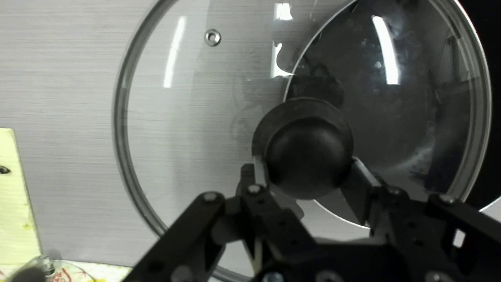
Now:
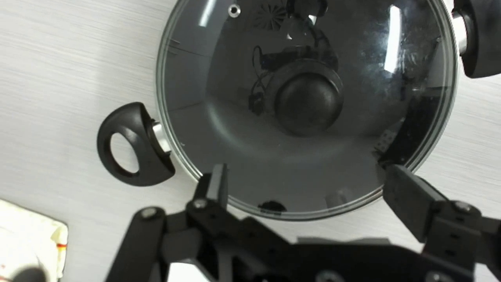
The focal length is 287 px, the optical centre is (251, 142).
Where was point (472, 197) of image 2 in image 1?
out of view
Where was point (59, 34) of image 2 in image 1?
[163, 118]
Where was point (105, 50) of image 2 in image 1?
[204, 122]
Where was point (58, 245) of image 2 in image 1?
out of view
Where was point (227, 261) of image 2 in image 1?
on the gripper
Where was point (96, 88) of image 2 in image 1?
[201, 155]
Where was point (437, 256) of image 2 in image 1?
on the gripper
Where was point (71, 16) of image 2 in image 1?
[171, 101]
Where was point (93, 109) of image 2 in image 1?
[201, 174]
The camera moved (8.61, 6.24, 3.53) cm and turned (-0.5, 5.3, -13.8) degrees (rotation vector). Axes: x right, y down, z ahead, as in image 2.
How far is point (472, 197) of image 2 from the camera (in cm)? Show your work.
Same point in image 1: out of view, so can't triangulate
Estimated depth ~ 37.6 cm
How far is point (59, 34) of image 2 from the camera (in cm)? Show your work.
Same point in image 1: (163, 118)
Lens distortion: small
Without the rotation = (163, 118) rotated by (0.5, -5.3, 13.8) degrees = (142, 90)
Parallax in x = 142 - 59 = 83 px
Pixels from centre = 142 - 251 = -109 px
Depth = (focal length * move right - pixels from centre * move ahead) / parallax = (287 * 8.61 - (-109) * 3.53) / 83 = (2471.07 - (-384.77)) / 83 = 2855.84 / 83 = 34.4 cm
